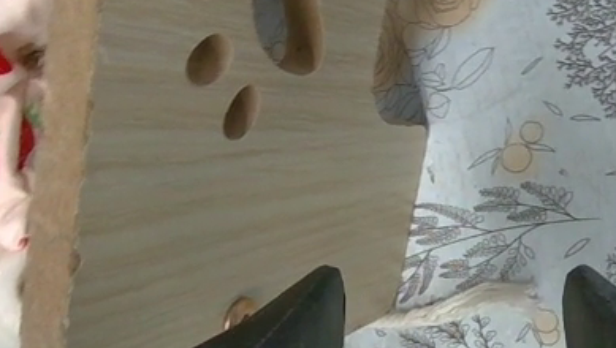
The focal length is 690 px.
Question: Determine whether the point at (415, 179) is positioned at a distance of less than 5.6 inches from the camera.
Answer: Nope.

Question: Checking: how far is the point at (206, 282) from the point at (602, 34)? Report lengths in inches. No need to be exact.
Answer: Roughly 6 inches.

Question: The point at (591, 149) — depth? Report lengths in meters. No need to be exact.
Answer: Looks like 0.22 meters.

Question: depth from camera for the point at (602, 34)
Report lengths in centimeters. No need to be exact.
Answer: About 22 centimeters.

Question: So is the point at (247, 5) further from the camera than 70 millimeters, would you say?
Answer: Yep.

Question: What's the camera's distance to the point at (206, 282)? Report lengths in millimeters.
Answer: Estimated at 172 millimeters.

